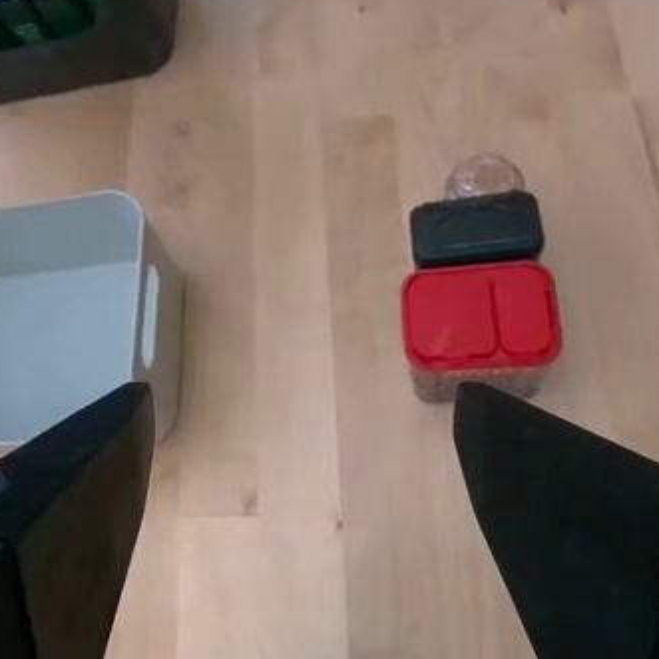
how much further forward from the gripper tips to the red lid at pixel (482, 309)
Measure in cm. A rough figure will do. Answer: 17
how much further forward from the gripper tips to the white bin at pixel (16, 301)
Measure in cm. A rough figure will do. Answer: 33
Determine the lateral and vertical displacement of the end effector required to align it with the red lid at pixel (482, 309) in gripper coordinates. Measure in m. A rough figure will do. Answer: right by 0.09, down by 0.04
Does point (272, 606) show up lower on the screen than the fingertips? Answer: yes
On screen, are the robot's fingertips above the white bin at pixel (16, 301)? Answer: no
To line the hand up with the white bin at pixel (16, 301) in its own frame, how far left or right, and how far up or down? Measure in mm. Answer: left by 172, down by 95
